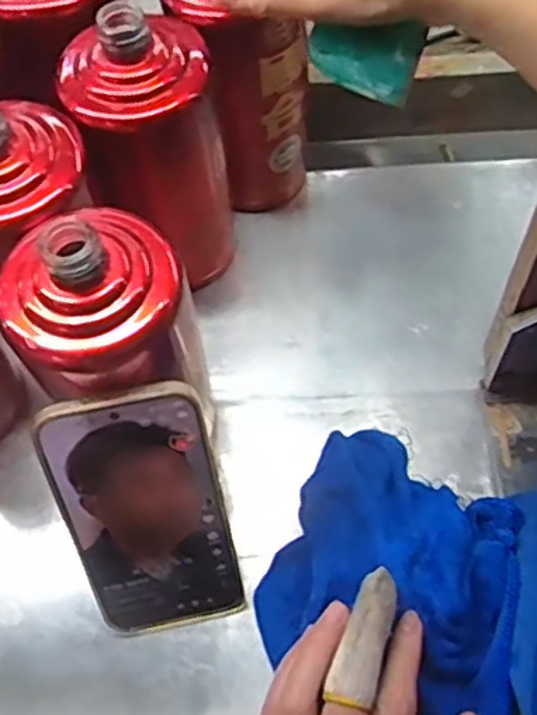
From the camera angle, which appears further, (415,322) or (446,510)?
(415,322)

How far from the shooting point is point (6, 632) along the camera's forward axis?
45.0 cm

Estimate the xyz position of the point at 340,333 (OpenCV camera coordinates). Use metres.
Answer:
(0.050, -0.016, 0.534)

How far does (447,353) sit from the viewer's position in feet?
1.665

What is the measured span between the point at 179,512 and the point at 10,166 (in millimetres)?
188

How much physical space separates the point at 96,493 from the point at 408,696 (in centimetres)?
17.2

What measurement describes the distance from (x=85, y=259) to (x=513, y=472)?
275mm

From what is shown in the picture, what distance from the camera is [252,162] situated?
0.517m

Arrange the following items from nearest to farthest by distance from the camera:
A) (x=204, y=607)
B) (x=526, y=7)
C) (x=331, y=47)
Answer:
1. (x=526, y=7)
2. (x=331, y=47)
3. (x=204, y=607)

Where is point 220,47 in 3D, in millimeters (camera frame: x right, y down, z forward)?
(-28, -177, 439)

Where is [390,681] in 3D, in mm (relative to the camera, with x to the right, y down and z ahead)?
(56, 148, 362)

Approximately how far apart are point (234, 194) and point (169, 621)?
0.928ft

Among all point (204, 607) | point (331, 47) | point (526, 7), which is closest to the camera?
point (526, 7)

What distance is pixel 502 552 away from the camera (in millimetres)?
416

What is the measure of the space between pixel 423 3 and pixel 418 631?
0.303m

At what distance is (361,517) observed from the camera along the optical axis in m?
0.428

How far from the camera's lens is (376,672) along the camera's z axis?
1.169 ft

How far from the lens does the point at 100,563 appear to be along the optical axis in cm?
40.7

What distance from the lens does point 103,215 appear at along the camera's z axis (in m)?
0.360

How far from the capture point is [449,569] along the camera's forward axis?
40.0 centimetres

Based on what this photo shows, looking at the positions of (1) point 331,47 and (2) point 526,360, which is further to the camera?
(2) point 526,360

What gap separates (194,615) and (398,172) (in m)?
0.336

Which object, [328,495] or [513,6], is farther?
[328,495]
